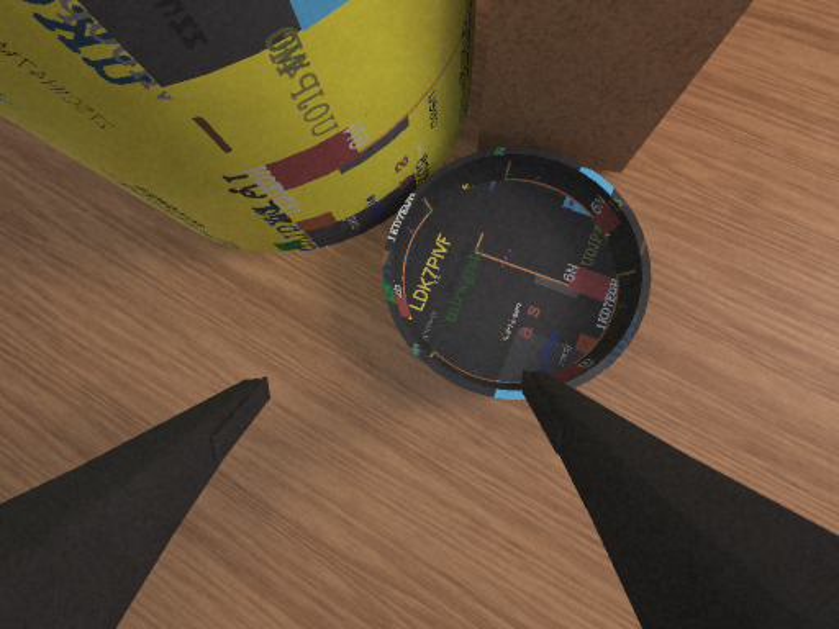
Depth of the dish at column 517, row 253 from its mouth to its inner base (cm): 1.6
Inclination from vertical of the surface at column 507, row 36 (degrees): 0
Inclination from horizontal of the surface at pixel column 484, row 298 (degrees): 0
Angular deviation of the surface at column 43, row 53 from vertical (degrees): 0
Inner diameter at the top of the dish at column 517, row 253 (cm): 10.7
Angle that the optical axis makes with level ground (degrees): 78
